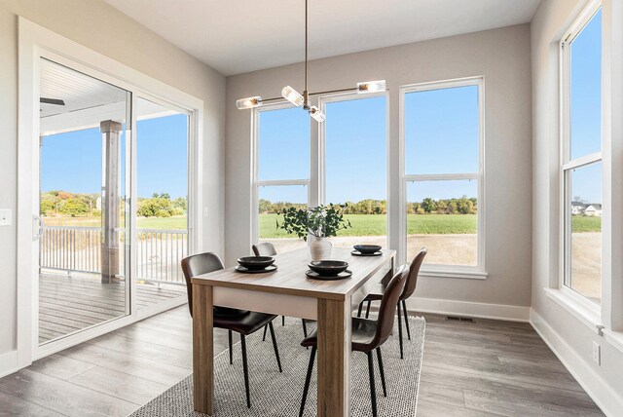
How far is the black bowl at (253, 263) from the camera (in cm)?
204.1
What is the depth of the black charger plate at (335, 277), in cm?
186.4
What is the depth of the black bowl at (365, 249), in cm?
279.3
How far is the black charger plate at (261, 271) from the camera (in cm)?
203.5
